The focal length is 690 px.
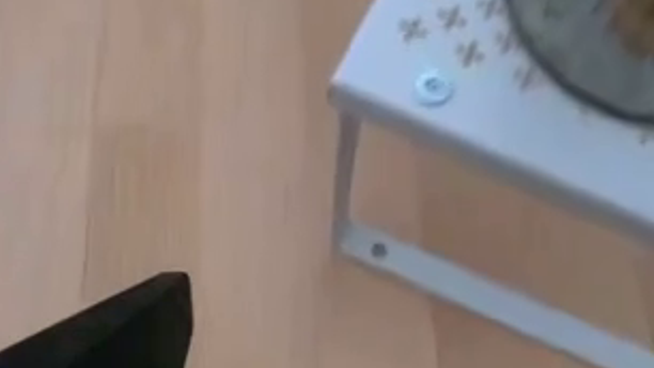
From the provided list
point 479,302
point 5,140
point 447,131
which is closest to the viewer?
point 447,131

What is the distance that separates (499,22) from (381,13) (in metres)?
0.031

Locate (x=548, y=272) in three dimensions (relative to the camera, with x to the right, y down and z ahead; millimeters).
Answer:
(95, 38, 291)

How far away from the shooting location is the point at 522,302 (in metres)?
0.285

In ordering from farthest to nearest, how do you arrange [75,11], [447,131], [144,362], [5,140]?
[75,11]
[5,140]
[447,131]
[144,362]

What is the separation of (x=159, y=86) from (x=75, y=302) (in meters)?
0.102

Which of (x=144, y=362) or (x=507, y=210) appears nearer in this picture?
(x=144, y=362)

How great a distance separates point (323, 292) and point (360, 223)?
3.3cm

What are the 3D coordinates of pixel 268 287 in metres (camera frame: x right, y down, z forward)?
(-0.023, 0.042, 0.287)

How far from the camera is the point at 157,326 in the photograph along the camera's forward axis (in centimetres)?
9.5

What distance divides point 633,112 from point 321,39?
19.3cm

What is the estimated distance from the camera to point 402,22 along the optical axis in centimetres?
17.6

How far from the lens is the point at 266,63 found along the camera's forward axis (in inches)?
12.90

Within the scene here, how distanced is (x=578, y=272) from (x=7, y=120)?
256 mm

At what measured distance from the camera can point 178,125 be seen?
0.314 m

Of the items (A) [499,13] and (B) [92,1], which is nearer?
(A) [499,13]

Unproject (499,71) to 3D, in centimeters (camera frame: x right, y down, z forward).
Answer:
(4.4, -2.8, 17.2)

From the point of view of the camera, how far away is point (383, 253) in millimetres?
292

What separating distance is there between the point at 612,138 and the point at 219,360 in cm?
17.6

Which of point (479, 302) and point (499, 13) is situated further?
point (479, 302)

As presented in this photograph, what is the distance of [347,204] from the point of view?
287mm

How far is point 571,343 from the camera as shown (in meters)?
0.279

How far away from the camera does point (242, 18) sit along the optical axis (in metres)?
0.337
